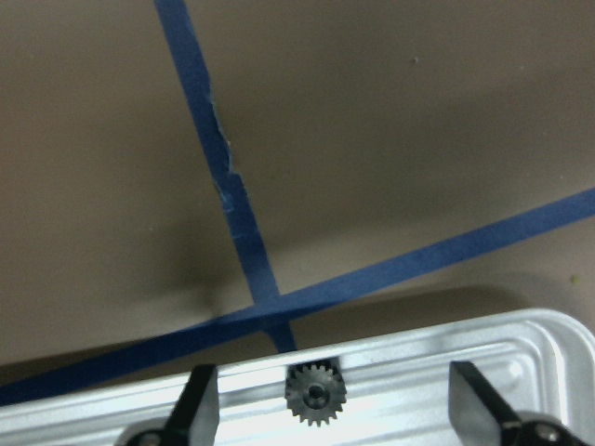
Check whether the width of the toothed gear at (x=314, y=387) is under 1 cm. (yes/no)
no

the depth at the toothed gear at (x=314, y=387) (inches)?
Approximately 6.0 in.

